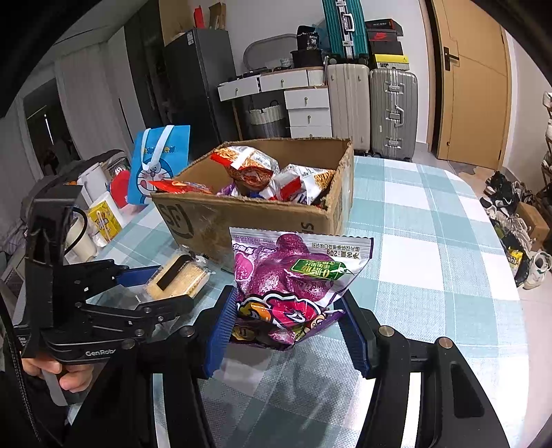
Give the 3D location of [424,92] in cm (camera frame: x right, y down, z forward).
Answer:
(124.1, -131.3, 124.2)

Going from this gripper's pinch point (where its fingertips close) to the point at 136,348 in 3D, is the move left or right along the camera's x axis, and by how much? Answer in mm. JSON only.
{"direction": "left", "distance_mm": 59}

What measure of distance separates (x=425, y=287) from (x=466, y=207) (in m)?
0.21

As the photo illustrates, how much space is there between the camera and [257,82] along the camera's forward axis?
1.40 meters

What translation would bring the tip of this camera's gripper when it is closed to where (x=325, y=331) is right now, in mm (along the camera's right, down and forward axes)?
(34, 45, 45)

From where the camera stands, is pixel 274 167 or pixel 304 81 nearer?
pixel 274 167

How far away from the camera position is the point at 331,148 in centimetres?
24.6

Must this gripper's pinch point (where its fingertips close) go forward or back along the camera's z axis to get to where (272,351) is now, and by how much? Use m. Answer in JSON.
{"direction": "forward", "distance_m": 0.037}

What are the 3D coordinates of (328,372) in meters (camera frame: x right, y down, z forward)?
(0.035, 0.108, 0.144)

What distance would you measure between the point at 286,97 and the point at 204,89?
808mm

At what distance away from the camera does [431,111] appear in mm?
1331

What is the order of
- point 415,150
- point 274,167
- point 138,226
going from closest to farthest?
point 274,167 → point 138,226 → point 415,150

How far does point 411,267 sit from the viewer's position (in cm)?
20.7

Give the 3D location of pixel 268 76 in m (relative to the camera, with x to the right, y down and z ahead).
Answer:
(-0.141, -1.326, 1.351)

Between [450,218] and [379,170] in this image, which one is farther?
[379,170]

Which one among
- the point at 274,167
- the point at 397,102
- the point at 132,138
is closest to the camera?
the point at 274,167

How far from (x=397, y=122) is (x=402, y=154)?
0.841ft

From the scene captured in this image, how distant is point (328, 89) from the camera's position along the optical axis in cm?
127.1

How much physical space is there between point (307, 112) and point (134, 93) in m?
2.45

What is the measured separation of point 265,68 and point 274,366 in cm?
229.3

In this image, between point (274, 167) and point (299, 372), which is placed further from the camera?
point (274, 167)

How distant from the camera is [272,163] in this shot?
25.1cm

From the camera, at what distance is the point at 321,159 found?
26.1cm

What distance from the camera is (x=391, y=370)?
54 mm

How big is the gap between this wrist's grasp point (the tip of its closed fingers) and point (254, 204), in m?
0.07

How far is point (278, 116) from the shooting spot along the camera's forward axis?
1.67m

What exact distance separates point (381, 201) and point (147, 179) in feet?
2.08
